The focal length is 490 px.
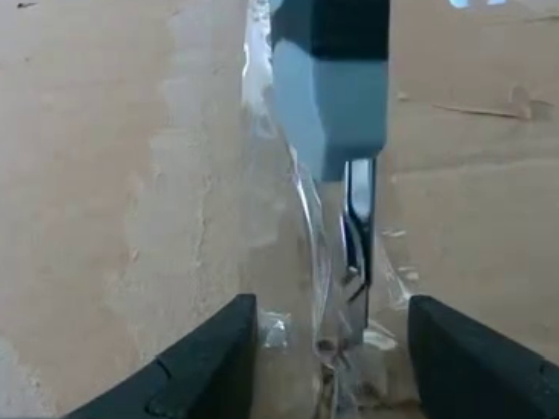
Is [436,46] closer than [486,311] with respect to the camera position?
No

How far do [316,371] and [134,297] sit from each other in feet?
0.18

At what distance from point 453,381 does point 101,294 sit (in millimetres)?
95

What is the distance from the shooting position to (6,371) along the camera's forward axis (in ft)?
0.40

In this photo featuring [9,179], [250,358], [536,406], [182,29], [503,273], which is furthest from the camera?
[182,29]

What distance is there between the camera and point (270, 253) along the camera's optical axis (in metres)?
0.14

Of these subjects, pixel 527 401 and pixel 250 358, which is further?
pixel 250 358

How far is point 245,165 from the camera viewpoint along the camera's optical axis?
0.16m

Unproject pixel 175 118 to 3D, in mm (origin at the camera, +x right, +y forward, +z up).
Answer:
(-38, 186, 34)

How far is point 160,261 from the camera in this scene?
0.461 feet

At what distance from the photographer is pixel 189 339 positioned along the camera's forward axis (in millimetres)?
81

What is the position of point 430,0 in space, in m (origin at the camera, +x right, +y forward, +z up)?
(0.069, 0.229, 0.096)

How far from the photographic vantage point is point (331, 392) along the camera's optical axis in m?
0.11

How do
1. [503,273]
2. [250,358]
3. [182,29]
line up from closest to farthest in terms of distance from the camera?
1. [250,358]
2. [503,273]
3. [182,29]

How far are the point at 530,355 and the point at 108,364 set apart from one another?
9.3 cm

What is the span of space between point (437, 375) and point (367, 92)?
51mm

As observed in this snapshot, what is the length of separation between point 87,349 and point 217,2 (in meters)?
0.19

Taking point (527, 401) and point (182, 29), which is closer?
point (527, 401)

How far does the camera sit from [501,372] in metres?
0.07

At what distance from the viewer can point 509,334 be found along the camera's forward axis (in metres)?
0.11

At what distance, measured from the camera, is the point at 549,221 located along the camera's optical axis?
0.14 metres

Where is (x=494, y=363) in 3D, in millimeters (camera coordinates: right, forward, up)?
(32, 71, -23)

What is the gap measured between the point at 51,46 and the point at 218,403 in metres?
0.22
